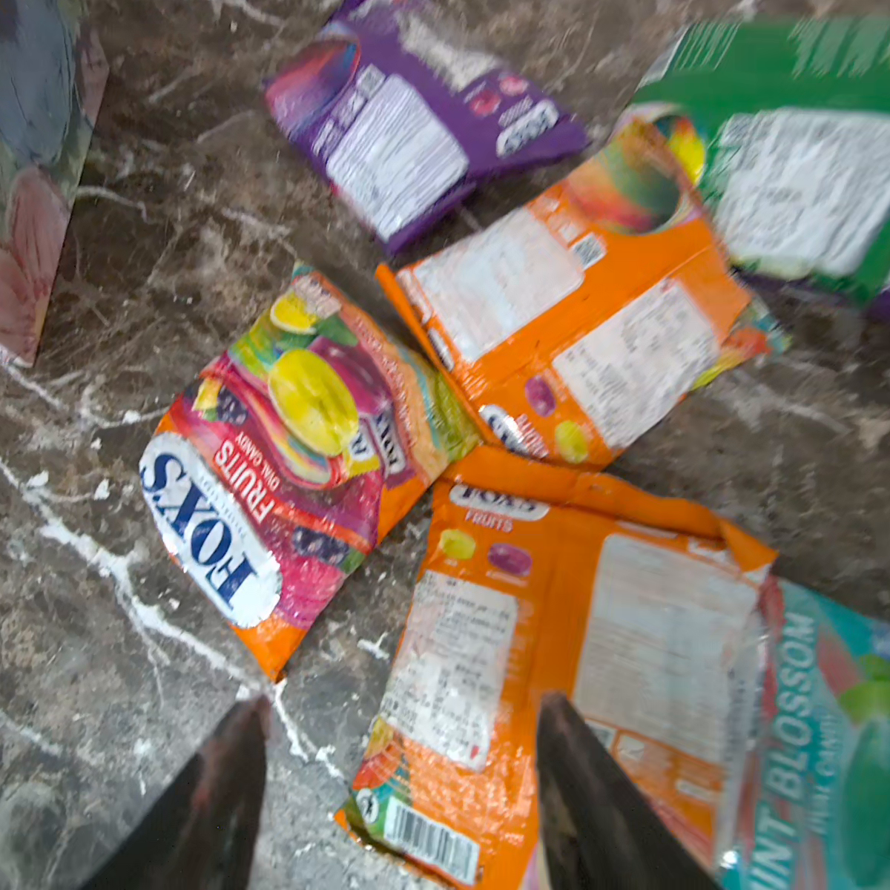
### In which direction and by how much should the end effector translate sideways to align with the bag @ (314,431)? Answer in m. Answer in JSON. Use signs: + is left.
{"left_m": 0.035}

### In which direction and by how much should the end effector translate sideways to align with the purple snack packet @ (412,119)? Answer in m. Answer in JSON. Use signs: + is left.
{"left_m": -0.010}

### In which direction and by how much should the end effector translate sideways to align with the orange packet @ (586,588)? Answer in m. Answer in JSON. Count left as positive.
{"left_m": -0.073}

